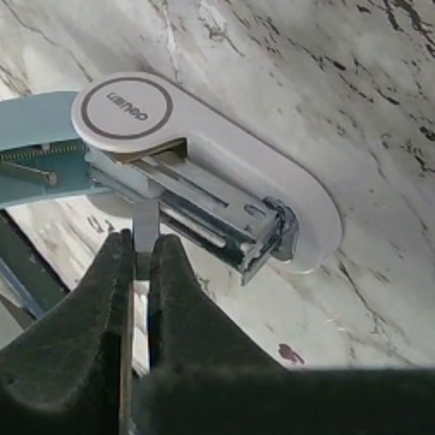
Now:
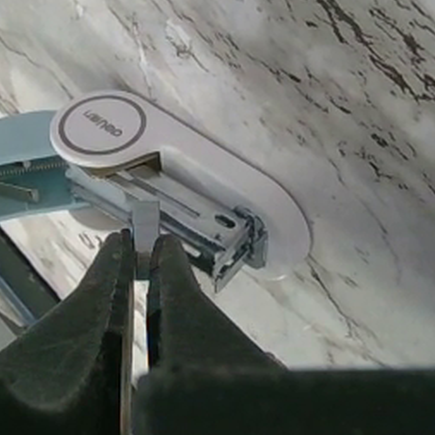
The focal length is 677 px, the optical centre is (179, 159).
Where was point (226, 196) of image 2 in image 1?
[255, 186]
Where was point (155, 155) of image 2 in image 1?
[181, 141]
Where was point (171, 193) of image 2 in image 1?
[197, 181]
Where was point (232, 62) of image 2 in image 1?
[271, 47]
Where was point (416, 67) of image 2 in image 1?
out of view
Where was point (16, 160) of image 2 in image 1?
[35, 143]
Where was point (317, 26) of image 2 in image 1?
[369, 12]
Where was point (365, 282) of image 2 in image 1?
[398, 279]
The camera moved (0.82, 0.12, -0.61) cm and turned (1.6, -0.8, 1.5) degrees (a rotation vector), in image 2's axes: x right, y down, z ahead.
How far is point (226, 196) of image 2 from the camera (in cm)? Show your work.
Same point in image 1: (255, 186)
Lens distortion: small
Corrected for the turn = (255, 186) rotated by (-1.6, 0.8, -1.5) degrees = (266, 203)
Shift in x = 266 - 226 = 40 px
Pixels from centre = 266 - 179 = 87 px
Depth = (focal length × move right - pixels from centre × move ahead) / shift = (677 × 0.82 - 87 × (-0.61)) / 40 = (555.14 - (-53.07)) / 40 = 608.21 / 40 = 15.2 cm
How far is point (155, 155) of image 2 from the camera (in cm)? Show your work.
Same point in image 1: (181, 141)
Lens distortion: small
Corrected for the turn = (181, 141) rotated by (-1.6, 0.8, -1.5) degrees = (190, 160)
Shift in x = 190 - 155 = 35 px
Pixels from centre = 190 - 179 = 11 px
Depth = (focal length × move right - pixels from centre × move ahead) / shift = (677 × 0.82 - 11 × (-0.61)) / 35 = (555.14 - (-6.71)) / 35 = 561.85 / 35 = 16.1 cm
